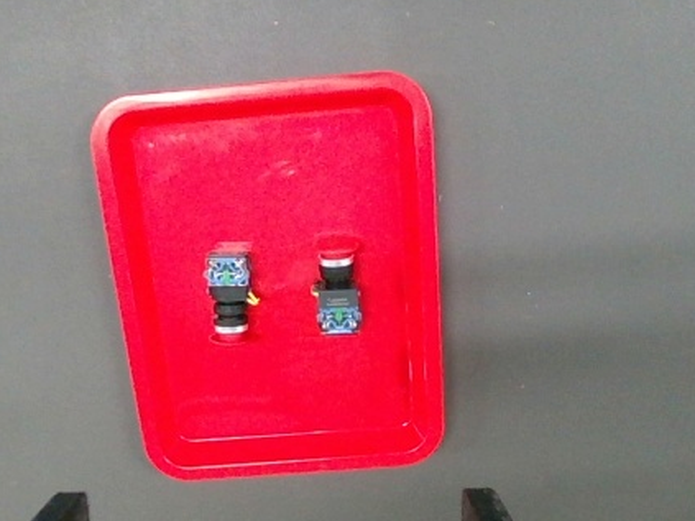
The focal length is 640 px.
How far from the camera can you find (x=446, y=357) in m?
0.570

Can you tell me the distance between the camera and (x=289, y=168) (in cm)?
52.9

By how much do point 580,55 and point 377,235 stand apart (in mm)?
215

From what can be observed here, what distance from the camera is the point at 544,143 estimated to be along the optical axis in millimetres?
532

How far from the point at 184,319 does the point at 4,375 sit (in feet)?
0.585

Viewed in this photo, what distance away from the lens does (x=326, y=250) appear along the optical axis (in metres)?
0.543

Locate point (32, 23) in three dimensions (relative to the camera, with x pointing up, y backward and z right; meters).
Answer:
(0.187, -0.498, -0.249)

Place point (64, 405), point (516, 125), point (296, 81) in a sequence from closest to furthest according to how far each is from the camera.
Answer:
point (296, 81) → point (516, 125) → point (64, 405)

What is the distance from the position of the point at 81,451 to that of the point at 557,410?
0.445 metres

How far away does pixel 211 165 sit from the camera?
0.527m

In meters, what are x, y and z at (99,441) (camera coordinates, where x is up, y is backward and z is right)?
(-0.169, -0.578, -0.233)

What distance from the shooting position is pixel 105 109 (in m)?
0.489

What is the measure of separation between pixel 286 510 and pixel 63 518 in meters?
0.502

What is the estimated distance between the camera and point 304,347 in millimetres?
564

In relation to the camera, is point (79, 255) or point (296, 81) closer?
point (296, 81)

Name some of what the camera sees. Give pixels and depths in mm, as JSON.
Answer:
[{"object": "red tray", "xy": [281, 186], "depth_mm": 532}]

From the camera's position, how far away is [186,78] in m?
0.511

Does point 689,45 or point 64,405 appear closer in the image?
point 689,45
